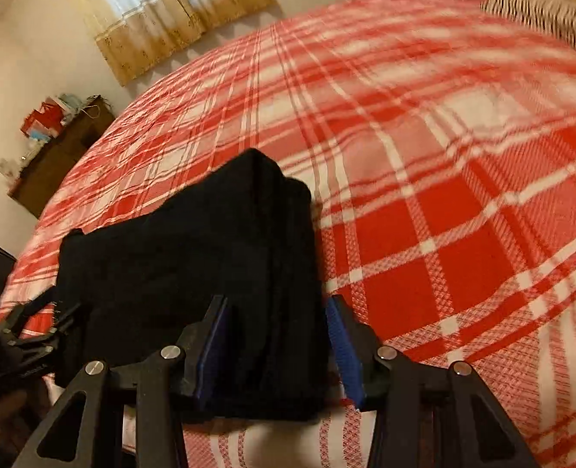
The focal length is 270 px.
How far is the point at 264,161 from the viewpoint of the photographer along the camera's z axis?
6.21 inches

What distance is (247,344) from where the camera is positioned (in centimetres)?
11.3

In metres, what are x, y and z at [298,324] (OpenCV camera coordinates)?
(0.005, 0.041, 0.116)

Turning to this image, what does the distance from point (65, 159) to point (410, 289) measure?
223.8 cm

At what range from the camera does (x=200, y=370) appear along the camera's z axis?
68mm

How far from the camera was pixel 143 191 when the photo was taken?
307mm

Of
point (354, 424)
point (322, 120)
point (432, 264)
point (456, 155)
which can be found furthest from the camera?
point (322, 120)

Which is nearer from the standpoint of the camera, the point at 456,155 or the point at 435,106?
the point at 456,155

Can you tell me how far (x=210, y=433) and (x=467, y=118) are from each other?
10.07 inches

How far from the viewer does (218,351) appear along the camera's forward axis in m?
0.09

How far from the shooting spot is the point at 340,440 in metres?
0.08

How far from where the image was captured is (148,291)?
0.516 ft

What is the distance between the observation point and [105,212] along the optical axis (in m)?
0.33

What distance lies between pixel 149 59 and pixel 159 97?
1571mm

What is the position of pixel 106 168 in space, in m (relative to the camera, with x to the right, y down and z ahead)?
(-0.405, -0.149, 0.480)

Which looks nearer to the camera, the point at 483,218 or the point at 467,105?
the point at 483,218

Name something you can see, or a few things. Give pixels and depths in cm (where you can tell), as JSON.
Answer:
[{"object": "pants", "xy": [230, 246]}, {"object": "dark cabinet", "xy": [58, 164], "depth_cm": 134.1}]

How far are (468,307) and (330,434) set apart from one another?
7.8 cm
